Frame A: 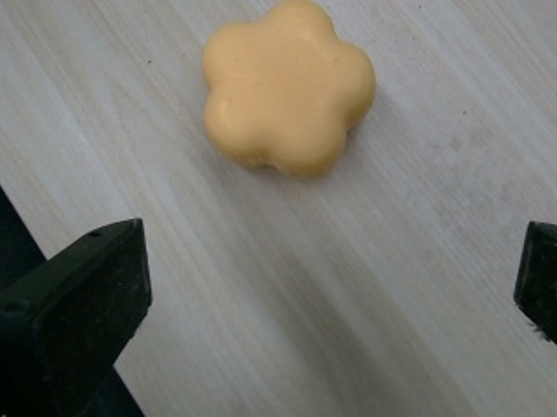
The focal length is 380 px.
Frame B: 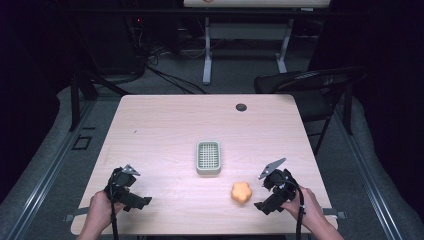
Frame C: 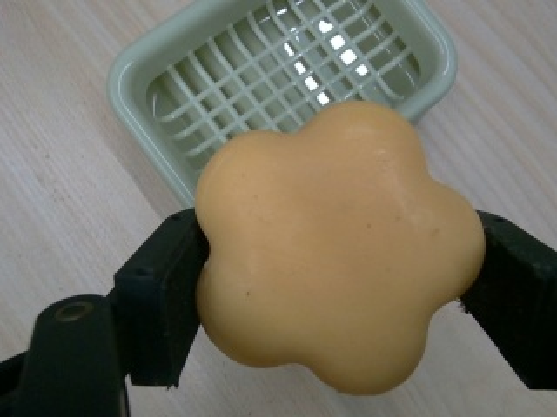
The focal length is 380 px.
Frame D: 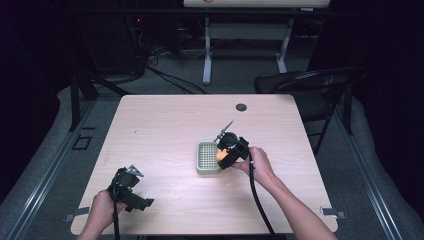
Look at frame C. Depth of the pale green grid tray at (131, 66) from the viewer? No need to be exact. 14 cm
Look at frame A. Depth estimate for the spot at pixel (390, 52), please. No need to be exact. 17 cm
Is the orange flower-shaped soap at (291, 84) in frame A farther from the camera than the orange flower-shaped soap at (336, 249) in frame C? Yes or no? yes
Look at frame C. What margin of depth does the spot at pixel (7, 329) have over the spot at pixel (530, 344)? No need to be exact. 9 cm
